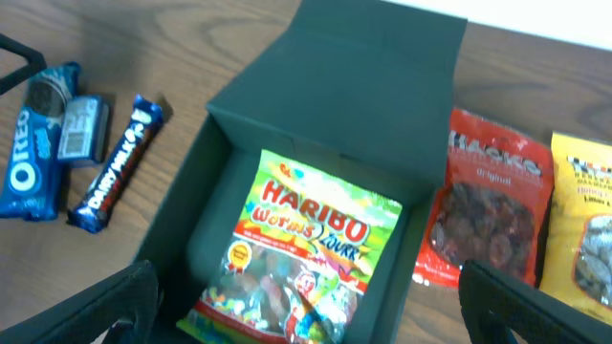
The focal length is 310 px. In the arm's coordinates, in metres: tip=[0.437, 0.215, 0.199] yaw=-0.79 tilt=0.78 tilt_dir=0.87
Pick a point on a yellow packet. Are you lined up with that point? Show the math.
Yellow packet: pixel (577, 278)
Going straight down, the gripper lands at: (321, 284)
Gap right in the picture: about 0.206 m
Gap up in the picture: about 0.007 m
Picture right, in the arm's axes = (cos(yaw), sin(yaw)) = (cos(-0.79), sin(-0.79)) = (0.704, -0.710)
Picture up, in the arm's axes = (-sin(yaw), cos(yaw)) = (0.710, 0.704)
Move = gap right * picture right + gap up * picture up = 0.206 * (0.704, -0.710) + 0.007 * (0.710, 0.704) = (0.150, -0.141) m
Target = tip + move = (0.437, 0.215) + (0.150, -0.141) = (0.587, 0.074) m
Distance to move = sqrt(0.150^2 + (-0.141)^2) = 0.206 m
Lined up (within 0.02 m)? 0.206 >= 0.02, so no
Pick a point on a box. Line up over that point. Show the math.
Box: pixel (338, 100)
Going straight down, the gripper lands at: (321, 284)
Gap right in the picture: about 0.019 m
Gap up in the picture: about 0.160 m
Picture right, in the arm's axes = (cos(yaw), sin(yaw)) = (cos(-0.79), sin(-0.79)) = (0.704, -0.710)
Picture up, in the arm's axes = (-sin(yaw), cos(yaw)) = (0.710, 0.704)
Move = gap right * picture right + gap up * picture up = 0.019 * (0.704, -0.710) + 0.160 * (0.710, 0.704) = (0.127, 0.099) m
Target = tip + move = (0.437, 0.215) + (0.127, 0.099) = (0.564, 0.314) m
Distance to move = sqrt(0.127^2 + 0.099^2) = 0.161 m
Lined up to begin with (within 0.02 m)? 0.161 >= 0.02, so no
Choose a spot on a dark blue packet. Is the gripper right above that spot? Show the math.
Dark blue packet: pixel (32, 178)
Going straight down, the gripper lands at: (321, 284)
Gap right in the picture: about -0.288 m
Gap up in the picture: about 0.096 m
Picture right, in the arm's axes = (cos(yaw), sin(yaw)) = (cos(-0.79), sin(-0.79)) = (0.704, -0.710)
Picture up, in the arm's axes = (-sin(yaw), cos(yaw)) = (0.710, 0.704)
Move = gap right * picture right + gap up * picture up = -0.288 * (0.704, -0.710) + 0.096 * (0.710, 0.704) = (-0.135, 0.272) m
Target = tip + move = (0.437, 0.215) + (-0.135, 0.272) = (0.302, 0.487) m
Distance to move = sqrt((-0.135)^2 + 0.272^2) = 0.304 m
Lined up (within 0.02 m)? 0.304 >= 0.02, so no
